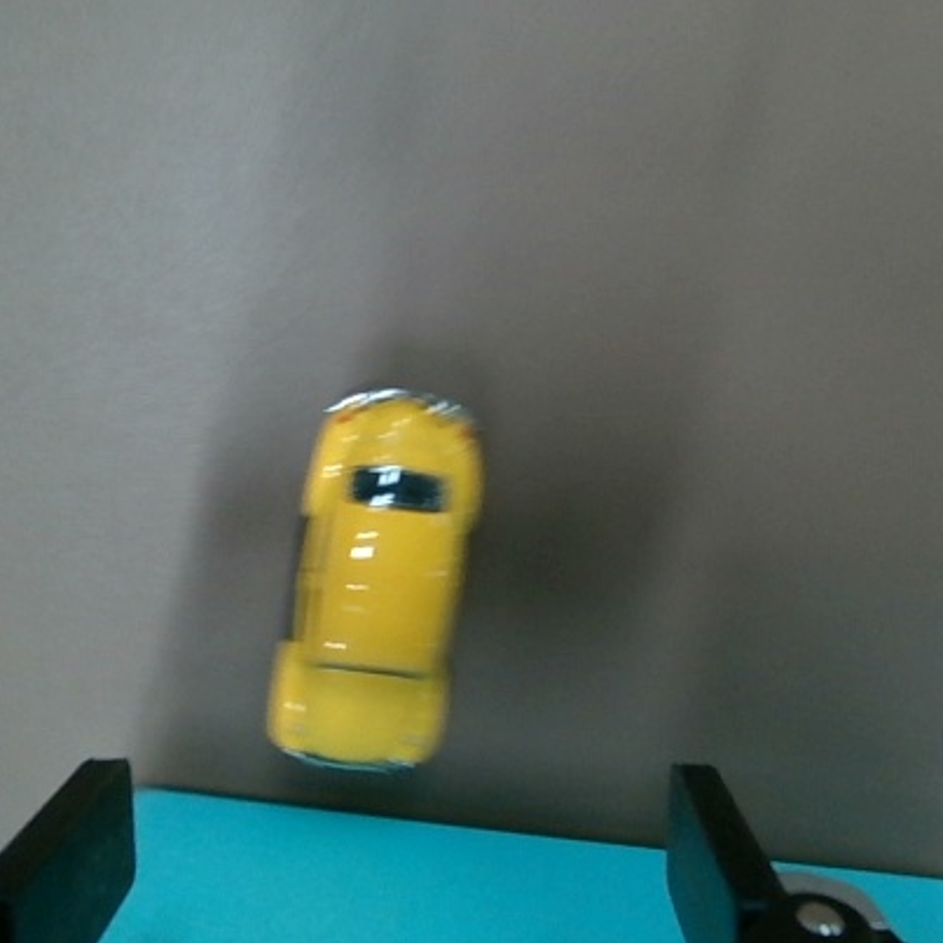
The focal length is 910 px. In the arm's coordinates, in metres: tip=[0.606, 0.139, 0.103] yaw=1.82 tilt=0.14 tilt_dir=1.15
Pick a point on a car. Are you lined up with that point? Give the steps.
Car: pixel (375, 581)
Going straight down, the gripper lands at: (391, 638)
Offset right in the image ~ -0.003 m
Offset up in the image ~ 0.015 m
Image right, in the arm's axes = (cos(yaw), sin(yaw)) = (cos(1.82), sin(1.82)) = (-0.247, 0.969)
Image up, in the arm's axes = (-sin(yaw), cos(yaw)) = (-0.969, -0.247)
Move = offset right * image right + offset up * image up = -0.003 * (-0.247, 0.969) + 0.015 * (-0.969, -0.247) = (-0.014, -0.007) m
Target = tip + move = (0.606, 0.139) + (-0.014, -0.007) = (0.592, 0.132) m
Distance to move = sqrt((-0.014)**2 + (-0.007)**2) = 0.016 m
Lined up (within 0.02 m)? 0.016 < 0.02, so yes
